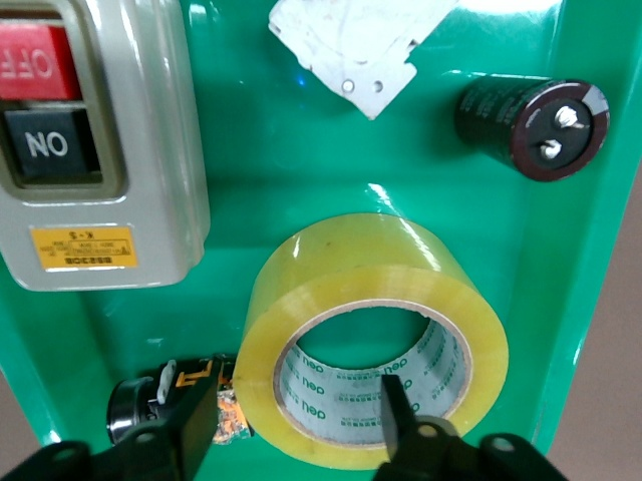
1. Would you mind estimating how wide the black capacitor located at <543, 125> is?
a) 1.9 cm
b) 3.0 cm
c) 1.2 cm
b
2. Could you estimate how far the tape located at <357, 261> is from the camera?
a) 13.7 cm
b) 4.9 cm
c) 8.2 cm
a
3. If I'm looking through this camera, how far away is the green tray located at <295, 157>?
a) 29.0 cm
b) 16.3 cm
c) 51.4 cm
b
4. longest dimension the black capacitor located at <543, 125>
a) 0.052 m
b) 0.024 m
a
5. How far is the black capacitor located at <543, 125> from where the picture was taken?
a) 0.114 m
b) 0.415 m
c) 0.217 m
a
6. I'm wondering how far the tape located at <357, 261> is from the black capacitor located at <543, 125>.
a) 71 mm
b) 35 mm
a
